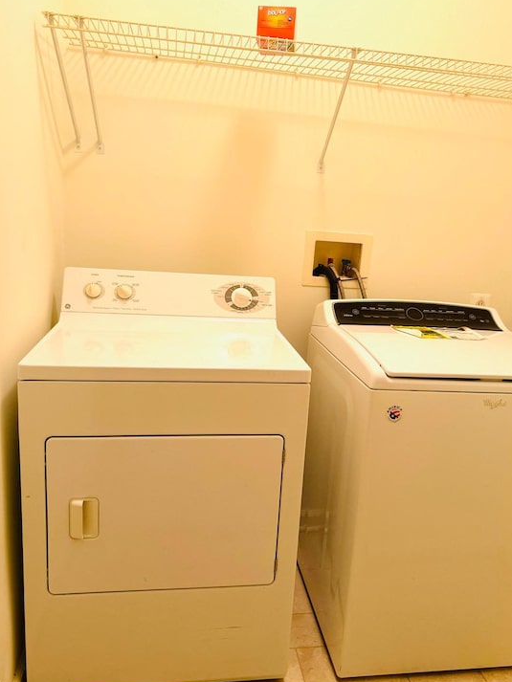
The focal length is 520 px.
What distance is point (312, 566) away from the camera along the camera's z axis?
1.79 metres

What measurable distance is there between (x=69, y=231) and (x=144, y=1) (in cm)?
79

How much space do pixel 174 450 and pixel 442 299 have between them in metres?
1.30

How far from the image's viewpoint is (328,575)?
62.6 inches

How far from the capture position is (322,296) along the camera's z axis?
77.8 inches

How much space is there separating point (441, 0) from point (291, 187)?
0.84m

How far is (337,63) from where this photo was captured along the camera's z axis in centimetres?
177

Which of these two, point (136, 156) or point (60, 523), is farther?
point (136, 156)

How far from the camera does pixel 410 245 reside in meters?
1.97

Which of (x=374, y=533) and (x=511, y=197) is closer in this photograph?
(x=374, y=533)

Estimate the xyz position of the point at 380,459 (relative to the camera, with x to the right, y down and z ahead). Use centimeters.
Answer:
(32, 30, 131)

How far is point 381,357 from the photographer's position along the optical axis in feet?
4.43

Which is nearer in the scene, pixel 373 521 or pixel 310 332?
pixel 373 521

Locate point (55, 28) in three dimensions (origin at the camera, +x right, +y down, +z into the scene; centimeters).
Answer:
(-54, -85, 141)

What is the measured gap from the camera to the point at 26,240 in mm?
1341

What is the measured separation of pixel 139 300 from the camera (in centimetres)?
168

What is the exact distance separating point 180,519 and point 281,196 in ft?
3.84

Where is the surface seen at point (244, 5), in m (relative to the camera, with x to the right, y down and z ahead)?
(-0.04, -1.12, 1.72)

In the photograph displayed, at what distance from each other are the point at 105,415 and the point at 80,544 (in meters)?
0.33

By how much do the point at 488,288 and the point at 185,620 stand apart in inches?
63.5

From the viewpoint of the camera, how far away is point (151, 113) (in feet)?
5.78
